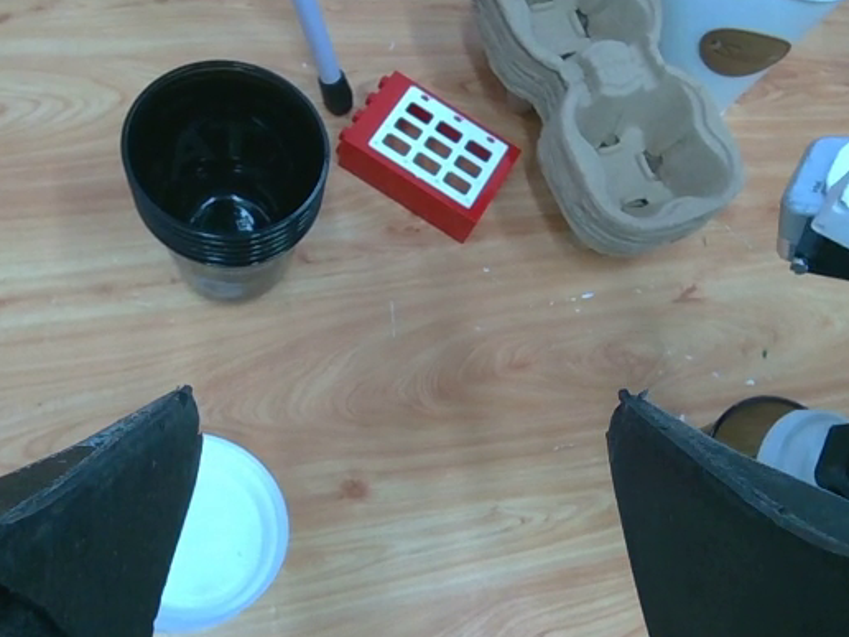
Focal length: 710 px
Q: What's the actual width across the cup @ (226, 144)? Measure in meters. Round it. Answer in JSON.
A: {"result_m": 0.09}
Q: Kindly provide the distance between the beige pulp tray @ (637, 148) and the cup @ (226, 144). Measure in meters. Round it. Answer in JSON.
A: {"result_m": 0.26}
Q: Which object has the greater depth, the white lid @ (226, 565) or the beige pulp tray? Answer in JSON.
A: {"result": "beige pulp tray"}
